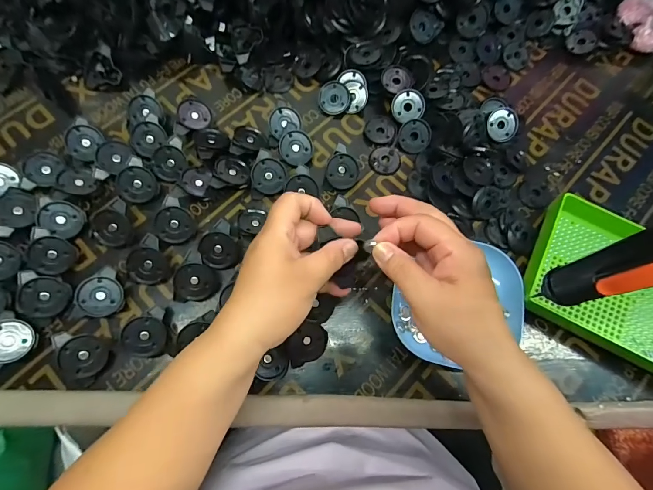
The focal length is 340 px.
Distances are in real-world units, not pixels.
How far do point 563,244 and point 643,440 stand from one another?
1.648ft

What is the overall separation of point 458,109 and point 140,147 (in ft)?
1.351

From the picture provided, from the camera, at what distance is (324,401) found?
350 millimetres

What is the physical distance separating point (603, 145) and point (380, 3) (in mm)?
366

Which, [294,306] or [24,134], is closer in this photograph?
[294,306]

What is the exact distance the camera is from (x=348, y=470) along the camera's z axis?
0.276 metres

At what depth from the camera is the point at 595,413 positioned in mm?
346

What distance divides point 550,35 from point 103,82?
0.660 m

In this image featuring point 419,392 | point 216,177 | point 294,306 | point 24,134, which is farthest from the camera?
point 24,134

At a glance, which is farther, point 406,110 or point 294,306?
point 406,110

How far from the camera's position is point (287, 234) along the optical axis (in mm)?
265

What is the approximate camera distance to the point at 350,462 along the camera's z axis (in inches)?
11.22

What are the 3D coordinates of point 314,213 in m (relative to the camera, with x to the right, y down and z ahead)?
(-0.010, -0.027, 0.294)

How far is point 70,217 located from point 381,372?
1.308 feet

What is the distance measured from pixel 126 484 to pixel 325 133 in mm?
413

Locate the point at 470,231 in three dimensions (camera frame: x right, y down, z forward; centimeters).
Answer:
(17.7, -1.6, 41.1)

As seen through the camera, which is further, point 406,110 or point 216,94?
point 216,94

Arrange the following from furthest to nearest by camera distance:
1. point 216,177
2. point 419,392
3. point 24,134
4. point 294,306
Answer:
point 24,134 > point 216,177 > point 419,392 > point 294,306

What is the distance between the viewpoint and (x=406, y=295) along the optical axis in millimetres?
240

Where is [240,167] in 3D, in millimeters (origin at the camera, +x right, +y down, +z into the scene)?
(-108, -97, 427)

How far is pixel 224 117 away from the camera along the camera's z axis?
0.466 metres

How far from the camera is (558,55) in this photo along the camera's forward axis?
1.668 feet

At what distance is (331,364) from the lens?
0.368 meters
